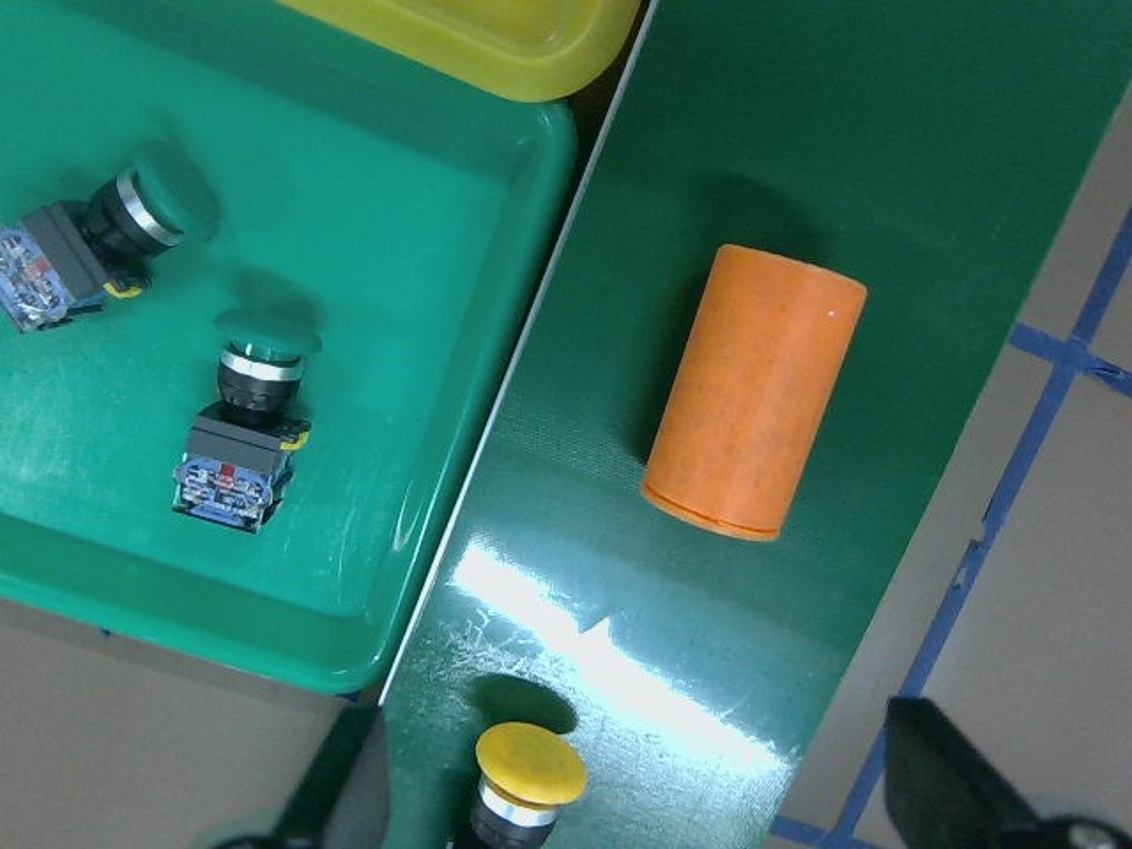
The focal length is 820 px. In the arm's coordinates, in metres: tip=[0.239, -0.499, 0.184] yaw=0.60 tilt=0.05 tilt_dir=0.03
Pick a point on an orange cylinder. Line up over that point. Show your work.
Orange cylinder: at (775, 319)
Spot straight below the gripper: (591, 548)
Error right in the picture ≈ 0.052 m
Error up in the picture ≈ 0.076 m
Picture right, in the arm's axes = (cos(yaw), sin(yaw)) = (cos(0.60), sin(0.60)) = (0.825, 0.565)
Picture up, in the arm's axes = (-sin(yaw), cos(yaw)) = (-0.565, 0.825)
Move = error right × picture right + error up × picture up = 0.052 × (0.825, 0.565) + 0.076 × (-0.565, 0.825) = (0.000, 0.092) m
New position = tip + move = (0.239, -0.499) + (0.000, 0.092) = (0.239, -0.407) m
Length of the move = √(0.000² + 0.092²) = 0.092 m
Lined up to begin with (within 0.02 m)? 0.092 ≥ 0.02, so no
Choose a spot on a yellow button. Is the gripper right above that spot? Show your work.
Yellow button: at (527, 761)
Spot straight below the gripper: (591, 548)
Error right in the picture ≈ -0.023 m
Error up in the picture ≈ -0.071 m
Picture right, in the arm's axes = (cos(yaw), sin(yaw)) = (cos(0.60), sin(0.60)) = (0.825, 0.565)
Picture up, in the arm's axes = (-sin(yaw), cos(yaw)) = (-0.565, 0.825)
Move = error right × picture right + error up × picture up = -0.023 × (0.825, 0.565) + (-0.071) × (-0.565, 0.825) = (0.021, -0.072) m
New position = tip + move = (0.239, -0.499) + (0.021, -0.072) = (0.260, -0.571) m
Length of the move = √(0.021² + (-0.072)²) = 0.075 m
Lined up (within 0.02 m)? 0.075 ≥ 0.02, so no
